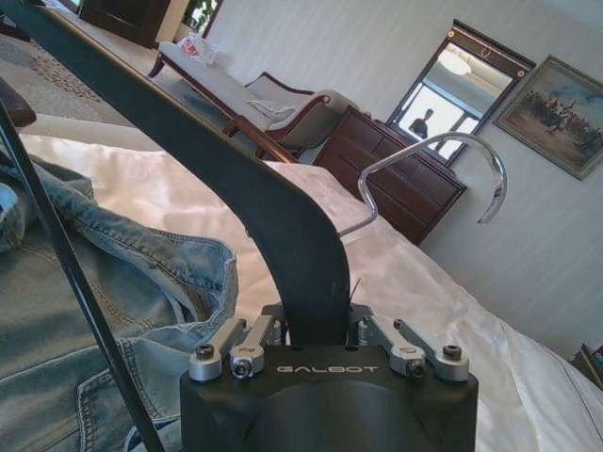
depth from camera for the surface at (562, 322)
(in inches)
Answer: Looks like 118.3 inches.
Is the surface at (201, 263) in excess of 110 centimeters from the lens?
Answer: no
